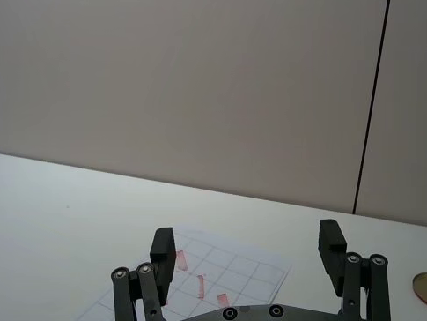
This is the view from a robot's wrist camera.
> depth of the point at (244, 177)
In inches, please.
27.1 inches from the camera.
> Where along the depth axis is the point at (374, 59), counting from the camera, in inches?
Roughly 21.7 inches from the viewpoint.
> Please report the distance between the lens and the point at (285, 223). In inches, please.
Depth: 24.1 inches.
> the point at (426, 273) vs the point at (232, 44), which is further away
The point at (232, 44).
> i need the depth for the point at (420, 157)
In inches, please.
22.6 inches, roughly.
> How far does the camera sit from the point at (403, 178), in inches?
The point at (403, 178) sits about 23.4 inches away.
